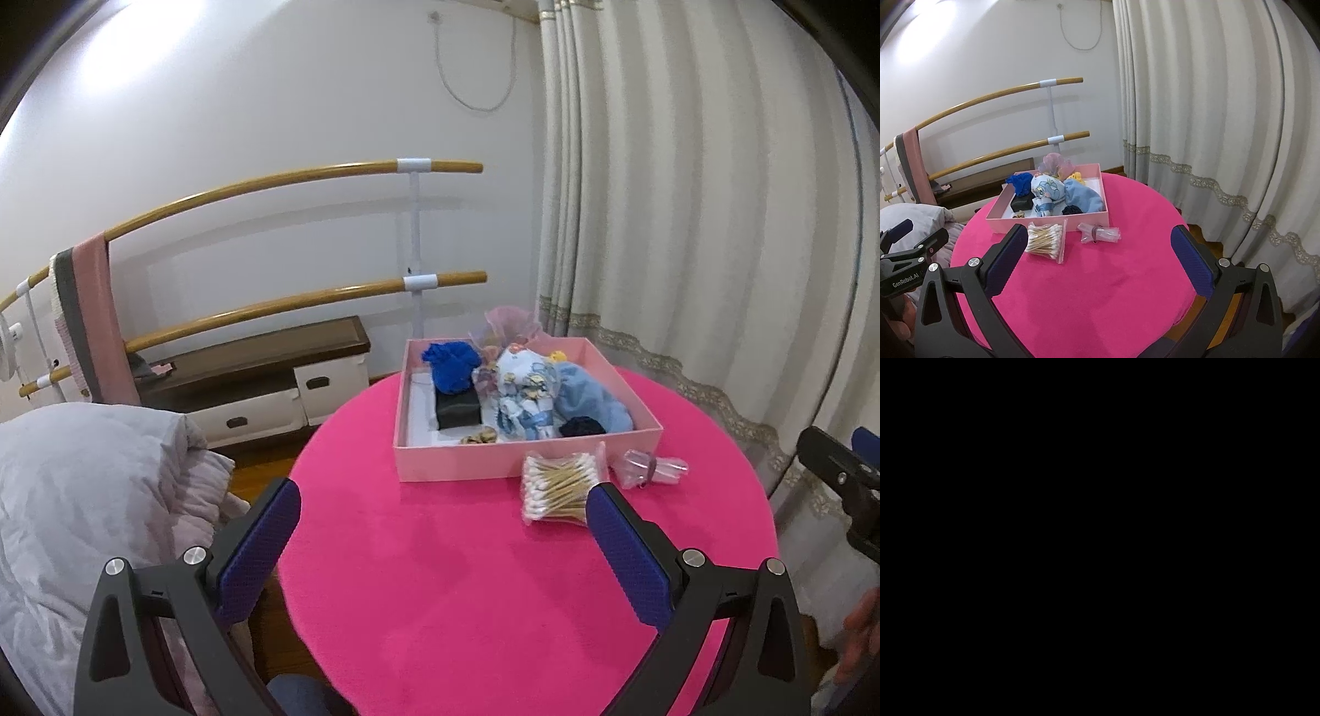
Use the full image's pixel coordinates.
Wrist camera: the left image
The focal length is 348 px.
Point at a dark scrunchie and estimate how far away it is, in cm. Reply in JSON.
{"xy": [582, 427], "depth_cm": 37.3}
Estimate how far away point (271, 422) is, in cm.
140.1
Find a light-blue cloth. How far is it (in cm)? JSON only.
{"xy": [591, 398], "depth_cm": 41.1}
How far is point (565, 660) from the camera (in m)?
0.189
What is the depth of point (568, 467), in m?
0.315
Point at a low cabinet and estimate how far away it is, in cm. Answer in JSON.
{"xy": [258, 379], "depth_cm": 134.0}
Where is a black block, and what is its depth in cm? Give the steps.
Location: (460, 413)
Edge pixels: (435, 410), (480, 407)
Apparent span = sqrt((480 - 435)**2 + (410 - 407)**2) = 45 px
Real span ~ 5.6 cm
Distance = focal length * real span / apparent span = 348 * 5.6 / 45 = 43.3 cm
